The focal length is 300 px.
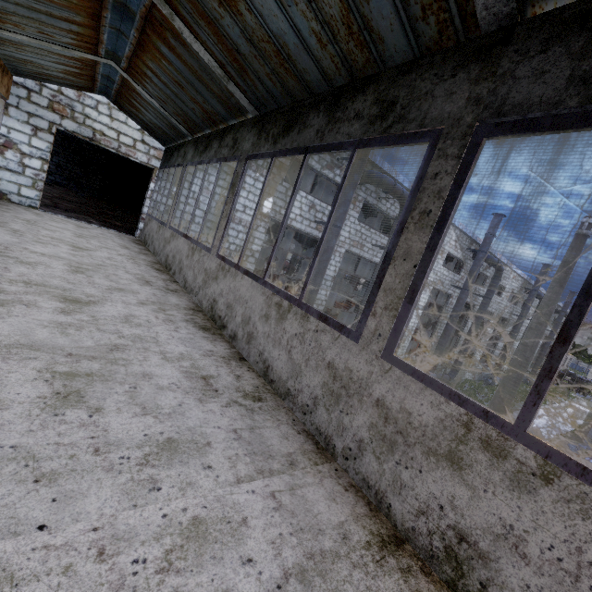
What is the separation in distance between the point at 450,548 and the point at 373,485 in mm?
469

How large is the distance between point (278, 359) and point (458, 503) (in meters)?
1.69

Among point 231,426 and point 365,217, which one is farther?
point 365,217

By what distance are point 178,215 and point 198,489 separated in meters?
9.83

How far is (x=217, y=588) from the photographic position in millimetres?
1101

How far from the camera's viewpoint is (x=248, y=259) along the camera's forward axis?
38.9 feet

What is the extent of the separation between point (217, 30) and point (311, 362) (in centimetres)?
360

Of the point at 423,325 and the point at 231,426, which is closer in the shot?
the point at 231,426

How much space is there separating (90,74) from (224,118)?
397 cm

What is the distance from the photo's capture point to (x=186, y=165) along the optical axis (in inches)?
264

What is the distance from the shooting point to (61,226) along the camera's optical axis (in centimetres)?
696

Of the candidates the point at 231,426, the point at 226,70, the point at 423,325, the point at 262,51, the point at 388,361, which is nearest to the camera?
the point at 388,361

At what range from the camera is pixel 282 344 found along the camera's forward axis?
2.78 metres

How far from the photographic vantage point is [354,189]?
12.1 metres

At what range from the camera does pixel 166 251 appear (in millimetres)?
6676

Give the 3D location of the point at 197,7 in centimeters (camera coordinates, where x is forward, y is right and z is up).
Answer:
(305, -102, 297)

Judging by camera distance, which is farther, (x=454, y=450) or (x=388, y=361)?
(x=388, y=361)

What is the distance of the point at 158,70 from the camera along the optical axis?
4797mm

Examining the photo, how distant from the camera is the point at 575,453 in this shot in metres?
18.9

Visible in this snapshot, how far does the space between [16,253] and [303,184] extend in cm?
2259

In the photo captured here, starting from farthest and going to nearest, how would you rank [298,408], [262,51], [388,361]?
[262,51] → [298,408] → [388,361]

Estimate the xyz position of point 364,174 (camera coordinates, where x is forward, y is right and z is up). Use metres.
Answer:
(13.15, 3.06, 5.40)

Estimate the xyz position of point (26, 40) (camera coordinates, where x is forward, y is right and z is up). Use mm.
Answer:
(4965, -4523, 4290)
